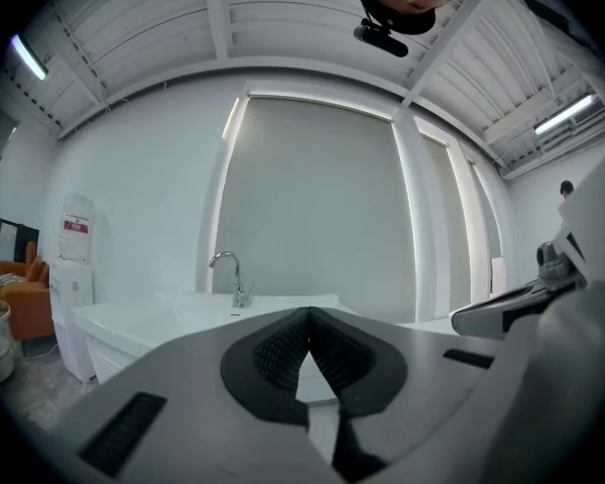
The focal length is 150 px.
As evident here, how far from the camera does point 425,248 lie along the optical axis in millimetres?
1039

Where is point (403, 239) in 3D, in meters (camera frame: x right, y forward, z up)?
(0.821, 1.094, 0.014)

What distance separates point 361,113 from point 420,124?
0.799 m

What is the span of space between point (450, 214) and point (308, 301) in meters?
1.739

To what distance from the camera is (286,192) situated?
1.007 meters

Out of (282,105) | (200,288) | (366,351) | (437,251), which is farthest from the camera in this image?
(282,105)

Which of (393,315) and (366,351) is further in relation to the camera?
(393,315)

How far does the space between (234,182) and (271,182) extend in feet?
0.862

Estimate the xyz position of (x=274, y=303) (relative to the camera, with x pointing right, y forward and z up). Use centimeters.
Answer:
(-14.0, 73.7, -30.8)

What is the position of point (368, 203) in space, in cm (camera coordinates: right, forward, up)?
(50.5, 108.3, 29.6)

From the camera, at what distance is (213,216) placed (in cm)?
87.5

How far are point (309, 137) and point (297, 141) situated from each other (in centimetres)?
10.8

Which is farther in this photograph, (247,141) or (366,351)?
(247,141)

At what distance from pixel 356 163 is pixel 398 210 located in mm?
526

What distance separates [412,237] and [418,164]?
2.201 feet

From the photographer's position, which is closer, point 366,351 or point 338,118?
point 366,351

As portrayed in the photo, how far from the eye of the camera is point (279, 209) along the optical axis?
0.985m

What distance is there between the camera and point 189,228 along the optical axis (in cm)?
73.4

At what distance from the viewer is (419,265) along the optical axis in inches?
42.09

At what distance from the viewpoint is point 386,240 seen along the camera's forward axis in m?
1.068

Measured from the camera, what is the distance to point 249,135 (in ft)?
3.374

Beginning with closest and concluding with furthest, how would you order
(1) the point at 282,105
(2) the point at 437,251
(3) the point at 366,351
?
(3) the point at 366,351, (2) the point at 437,251, (1) the point at 282,105

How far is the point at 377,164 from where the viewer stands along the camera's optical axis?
114.9 centimetres
